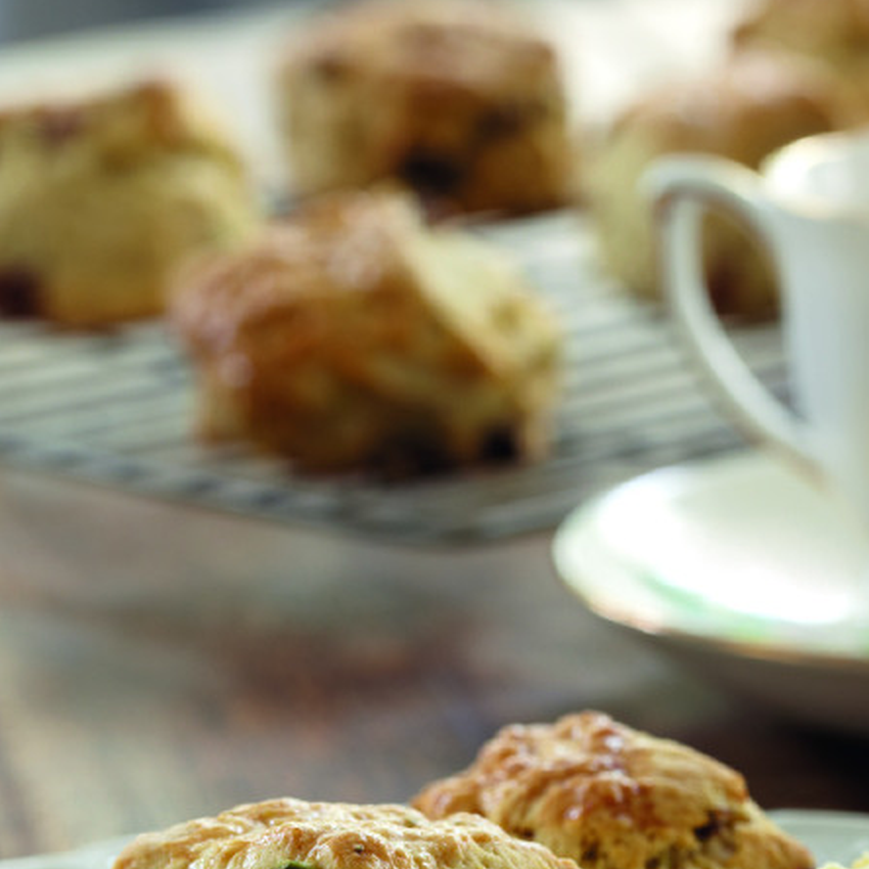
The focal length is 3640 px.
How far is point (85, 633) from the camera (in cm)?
68.3
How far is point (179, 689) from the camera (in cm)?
64.4
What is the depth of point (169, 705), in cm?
63.4
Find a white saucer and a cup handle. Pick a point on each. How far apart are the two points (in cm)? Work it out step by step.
White saucer: pixel (824, 617), depth: about 62.0 cm
Cup handle: pixel (693, 306), depth: about 65.9 cm
Gap across the image: about 6.2 cm
Depth gap = 65.9 - 62.0 = 3.9 cm
Straight-line distance = sqrt(gap across the image^2 + depth gap^2) = sqrt(6.2^2 + 3.9^2) = 7.3 cm
